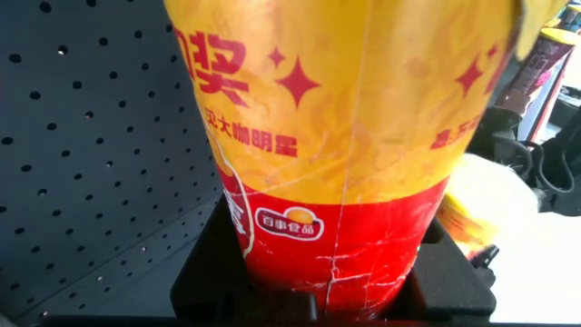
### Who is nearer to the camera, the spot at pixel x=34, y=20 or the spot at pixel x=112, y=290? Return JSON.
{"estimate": "spot at pixel x=34, y=20"}

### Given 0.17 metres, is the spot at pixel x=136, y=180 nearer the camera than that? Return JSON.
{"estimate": false}

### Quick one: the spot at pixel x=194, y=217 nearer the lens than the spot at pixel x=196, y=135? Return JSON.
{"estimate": false}

